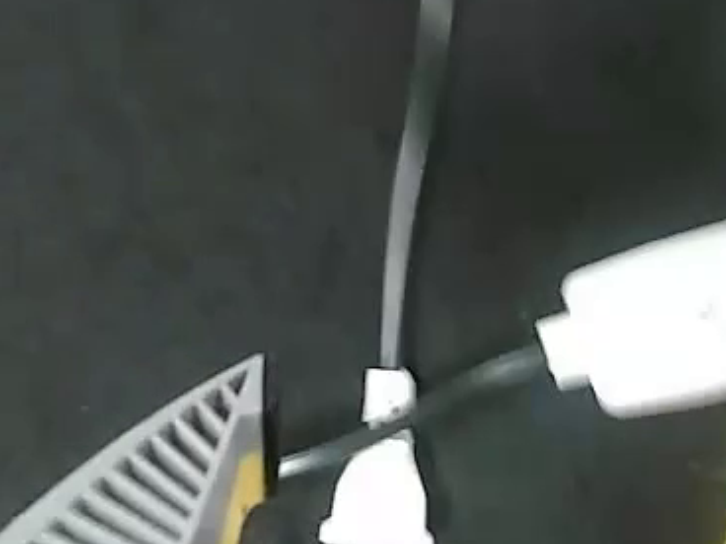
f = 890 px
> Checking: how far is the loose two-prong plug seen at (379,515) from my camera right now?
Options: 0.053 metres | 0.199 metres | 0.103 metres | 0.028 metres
0.199 metres
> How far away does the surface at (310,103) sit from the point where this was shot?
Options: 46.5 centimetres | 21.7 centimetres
21.7 centimetres
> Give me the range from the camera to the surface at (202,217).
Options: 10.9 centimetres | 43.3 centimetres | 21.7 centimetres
21.7 centimetres
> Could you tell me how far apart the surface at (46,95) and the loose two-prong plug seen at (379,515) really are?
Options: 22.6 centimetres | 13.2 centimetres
13.2 centimetres
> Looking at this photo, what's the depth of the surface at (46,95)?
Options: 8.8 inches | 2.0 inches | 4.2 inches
8.8 inches
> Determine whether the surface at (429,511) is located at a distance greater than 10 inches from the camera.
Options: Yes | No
No
